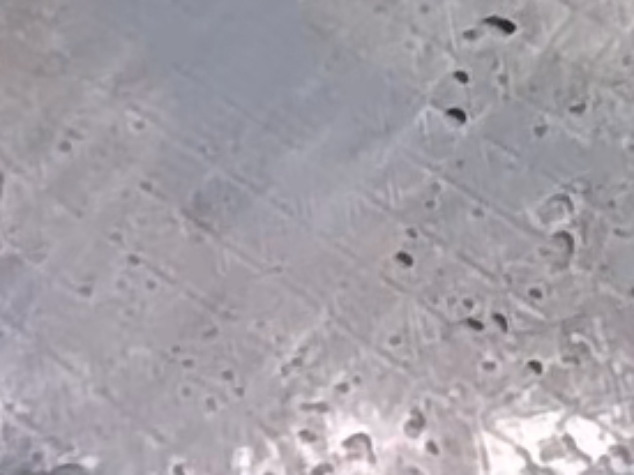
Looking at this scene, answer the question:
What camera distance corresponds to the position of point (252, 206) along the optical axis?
610mm

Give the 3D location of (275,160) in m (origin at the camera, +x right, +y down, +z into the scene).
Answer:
(-0.017, -0.033, 0.620)

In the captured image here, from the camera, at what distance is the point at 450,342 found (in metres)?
0.579

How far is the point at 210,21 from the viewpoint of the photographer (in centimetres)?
65.7

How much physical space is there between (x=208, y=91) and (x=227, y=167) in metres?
0.040

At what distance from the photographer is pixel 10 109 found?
0.645 m

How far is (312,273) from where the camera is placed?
596 mm

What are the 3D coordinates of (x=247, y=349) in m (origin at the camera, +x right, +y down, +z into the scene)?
(-0.027, 0.044, 0.584)

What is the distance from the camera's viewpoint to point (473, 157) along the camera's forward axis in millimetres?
615

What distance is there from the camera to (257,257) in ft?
1.971

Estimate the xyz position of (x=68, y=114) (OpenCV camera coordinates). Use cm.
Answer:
(-10.6, -5.3, 64.1)

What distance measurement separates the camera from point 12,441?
571 mm

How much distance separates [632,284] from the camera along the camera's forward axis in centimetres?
58.3

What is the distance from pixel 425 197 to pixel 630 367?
0.110m
